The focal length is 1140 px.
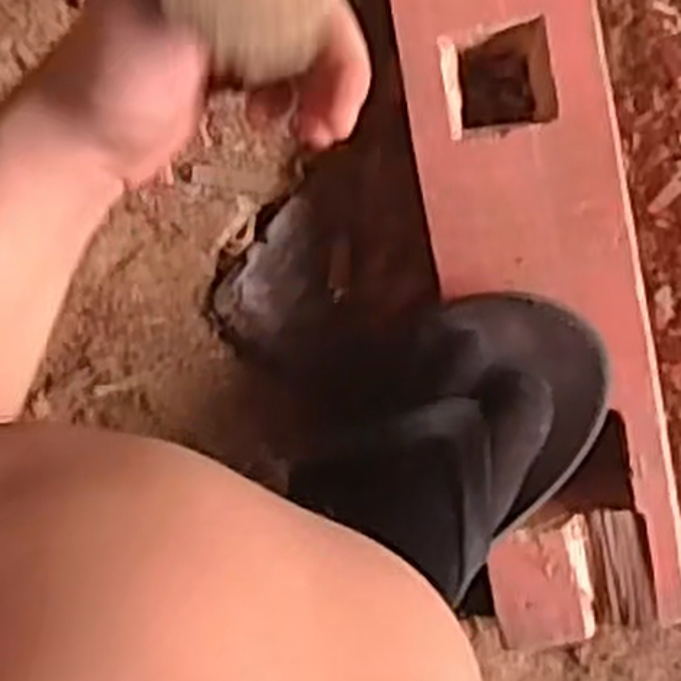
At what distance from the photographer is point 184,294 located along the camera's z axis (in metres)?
0.620

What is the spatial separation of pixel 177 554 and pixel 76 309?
455 mm

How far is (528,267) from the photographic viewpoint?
559 mm

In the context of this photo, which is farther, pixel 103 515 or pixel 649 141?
pixel 649 141

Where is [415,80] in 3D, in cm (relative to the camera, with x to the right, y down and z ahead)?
(3.6, -12.7, 54.9)

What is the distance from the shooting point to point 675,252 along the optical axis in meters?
0.586

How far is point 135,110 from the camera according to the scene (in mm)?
339

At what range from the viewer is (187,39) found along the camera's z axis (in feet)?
1.021

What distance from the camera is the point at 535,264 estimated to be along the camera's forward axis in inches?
21.99

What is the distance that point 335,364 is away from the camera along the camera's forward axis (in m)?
0.615

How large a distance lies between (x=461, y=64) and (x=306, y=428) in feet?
0.679

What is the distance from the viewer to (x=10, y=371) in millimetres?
377

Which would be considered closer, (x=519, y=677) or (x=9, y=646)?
(x=9, y=646)

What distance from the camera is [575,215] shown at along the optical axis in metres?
0.551

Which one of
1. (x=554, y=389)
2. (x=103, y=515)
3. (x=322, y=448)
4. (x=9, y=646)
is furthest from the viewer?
(x=322, y=448)

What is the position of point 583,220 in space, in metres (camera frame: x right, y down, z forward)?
(0.118, -0.058, 0.551)

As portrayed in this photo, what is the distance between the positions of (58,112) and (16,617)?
21.2 centimetres

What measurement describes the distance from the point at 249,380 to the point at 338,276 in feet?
0.243

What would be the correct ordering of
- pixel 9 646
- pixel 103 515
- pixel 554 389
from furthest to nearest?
pixel 554 389 > pixel 103 515 > pixel 9 646

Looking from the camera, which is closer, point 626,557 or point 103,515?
point 103,515

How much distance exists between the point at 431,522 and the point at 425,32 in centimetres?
24.0

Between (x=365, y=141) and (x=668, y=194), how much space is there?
15.9cm

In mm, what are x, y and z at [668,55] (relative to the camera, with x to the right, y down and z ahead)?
(165, -143, 568)
